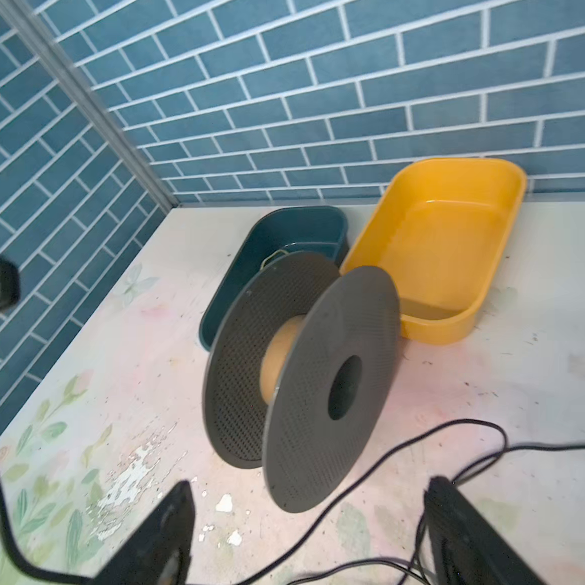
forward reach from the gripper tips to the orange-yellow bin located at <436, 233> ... 0.40 metres
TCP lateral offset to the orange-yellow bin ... Right by 0.19 metres
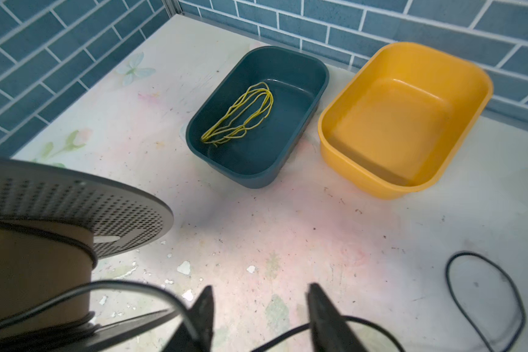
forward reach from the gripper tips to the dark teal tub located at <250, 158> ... 0.28 metres
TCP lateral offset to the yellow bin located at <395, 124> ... Right by 0.24 metres
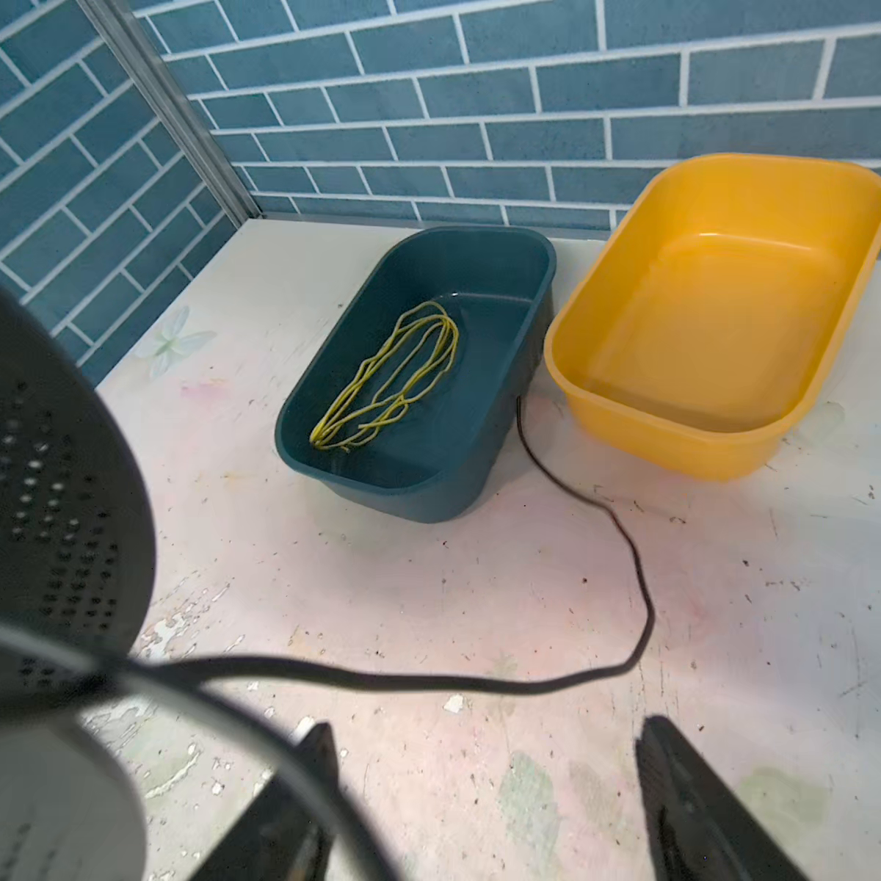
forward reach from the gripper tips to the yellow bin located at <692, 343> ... 0.32 metres
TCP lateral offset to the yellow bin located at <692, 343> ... Right by 0.17 metres
